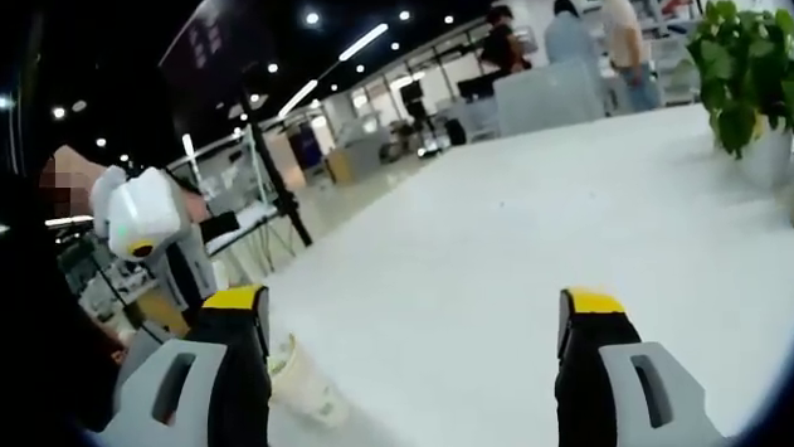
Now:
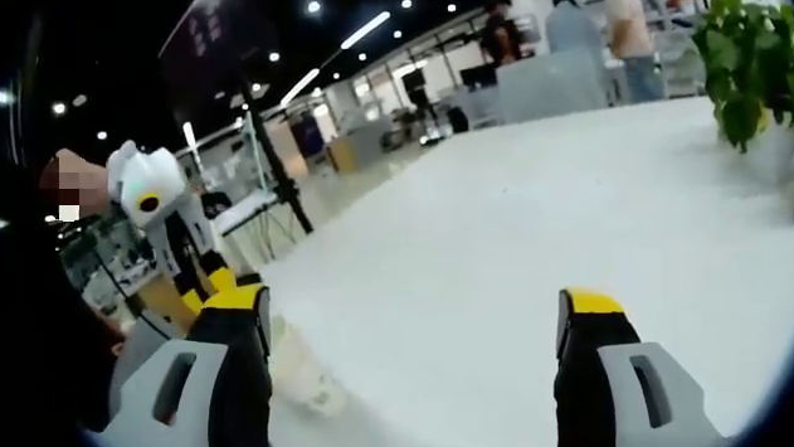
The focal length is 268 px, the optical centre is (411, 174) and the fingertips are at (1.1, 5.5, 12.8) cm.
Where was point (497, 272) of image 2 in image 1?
[495, 283]
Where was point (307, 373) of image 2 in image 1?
[312, 385]
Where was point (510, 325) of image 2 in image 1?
[508, 335]
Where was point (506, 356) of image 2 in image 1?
[505, 365]
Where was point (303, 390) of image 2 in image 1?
[309, 402]
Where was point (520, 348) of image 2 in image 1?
[519, 356]
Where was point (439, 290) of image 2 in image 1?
[439, 302]
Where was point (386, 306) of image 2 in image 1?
[387, 319]
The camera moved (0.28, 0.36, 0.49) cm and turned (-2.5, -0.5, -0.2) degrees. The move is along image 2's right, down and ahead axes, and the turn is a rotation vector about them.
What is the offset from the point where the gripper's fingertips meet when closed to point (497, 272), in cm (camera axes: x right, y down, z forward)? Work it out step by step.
Match in image 1: (495, 283)
Lens distortion: small
Corrected for the turn = (495, 283) rotated by (2.5, 0.5, 0.2) degrees = (496, 270)
Parallax in y = 270 - 272 = -2 px, too small to triangulate
Depth by eye ≈ 33.2 cm
Right of the camera ≈ 11.7 cm
Down from the camera ≈ 13.3 cm
Offset = (right, down, depth) - fingertips = (11.7, 13.3, 33.2) - (1.1, 5.5, 12.8) = (10.6, 7.8, 20.4) cm
Would closing now pinch that exact spot? no
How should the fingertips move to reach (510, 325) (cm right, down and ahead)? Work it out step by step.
Match in image 1: (508, 335)
Lens distortion: too large to triangulate
Depth by eye ≈ 24.3 cm
Right of the camera ≈ 10.8 cm
Down from the camera ≈ 16.4 cm
Offset = (right, down, depth) - fingertips = (10.8, 16.4, 24.3) - (1.1, 5.5, 12.8) = (9.7, 10.9, 11.5) cm
Would closing now pinch that exact spot? no
